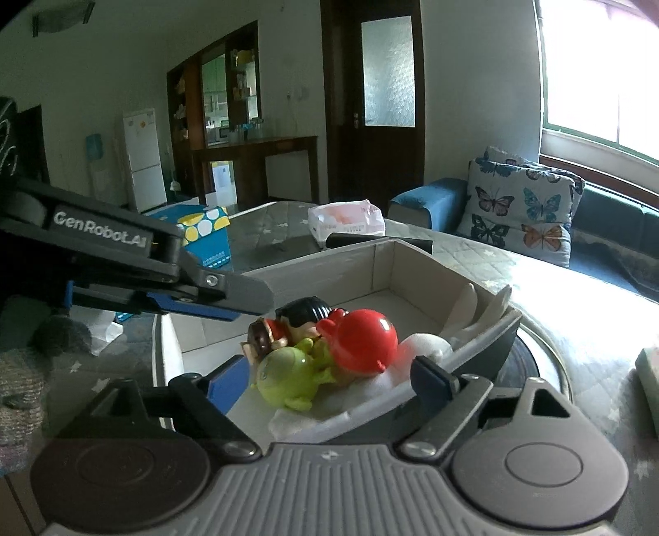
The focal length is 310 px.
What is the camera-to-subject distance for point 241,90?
9.310ft

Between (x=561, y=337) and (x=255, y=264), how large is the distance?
45.0 cm

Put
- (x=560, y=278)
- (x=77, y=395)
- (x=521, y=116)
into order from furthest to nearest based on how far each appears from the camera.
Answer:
(x=521, y=116) > (x=560, y=278) > (x=77, y=395)

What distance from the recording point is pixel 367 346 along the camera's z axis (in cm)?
19.9

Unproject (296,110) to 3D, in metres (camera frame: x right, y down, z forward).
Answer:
(-0.290, -1.531, 2.364)

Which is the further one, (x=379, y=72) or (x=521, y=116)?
(x=379, y=72)

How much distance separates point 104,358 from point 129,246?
0.989ft

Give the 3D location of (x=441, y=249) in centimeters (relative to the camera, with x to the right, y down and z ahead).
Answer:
(19.4, -6.3, 50.7)

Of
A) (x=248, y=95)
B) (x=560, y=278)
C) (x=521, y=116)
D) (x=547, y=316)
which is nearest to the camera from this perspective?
(x=547, y=316)

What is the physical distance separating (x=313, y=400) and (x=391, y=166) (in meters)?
2.309

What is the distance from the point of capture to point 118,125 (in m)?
3.047

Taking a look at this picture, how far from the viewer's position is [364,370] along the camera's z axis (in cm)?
20.1

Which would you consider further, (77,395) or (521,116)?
(521,116)

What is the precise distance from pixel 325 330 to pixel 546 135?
2461 mm

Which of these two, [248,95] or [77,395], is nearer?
[77,395]

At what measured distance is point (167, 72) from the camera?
3.223 meters

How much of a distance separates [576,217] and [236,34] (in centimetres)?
348.1

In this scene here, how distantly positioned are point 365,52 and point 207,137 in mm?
2707

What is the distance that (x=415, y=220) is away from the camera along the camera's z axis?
125.3cm

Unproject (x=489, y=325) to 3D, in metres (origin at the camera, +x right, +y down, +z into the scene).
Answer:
(0.131, 0.033, 0.227)

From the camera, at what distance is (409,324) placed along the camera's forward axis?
32.6 centimetres

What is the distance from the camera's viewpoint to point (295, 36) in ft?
6.589

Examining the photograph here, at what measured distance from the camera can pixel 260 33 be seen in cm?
218.0
